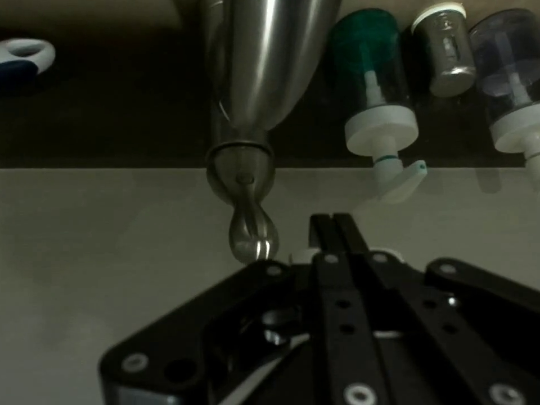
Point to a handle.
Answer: (251, 228)
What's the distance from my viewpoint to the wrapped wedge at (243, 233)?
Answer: The camera can't see the wrapped wedge from here.
